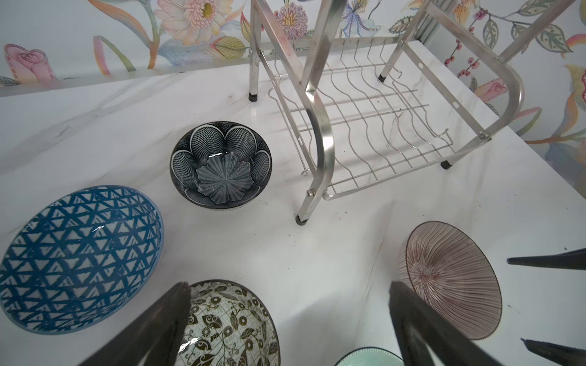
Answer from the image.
**Question:** Quick one: the point at (432, 240) nearer the lens than the black-and-white floral bowl near (228, 323)?
**Answer:** nope

**Question:** In this picture, how far from the camera is the point at (140, 84) (centimeters)?
**Answer:** 34.7

**Question:** Work out whether the point at (323, 111) or the point at (345, 152) is the more distant one.
**Answer:** point at (345, 152)

**Question:** whether the point at (226, 58) is farther from the viewer than the point at (47, 138)
**Answer:** yep

**Question:** Let me know the depth of the point at (422, 179). I need it in centimeters.
**Answer:** 36.6

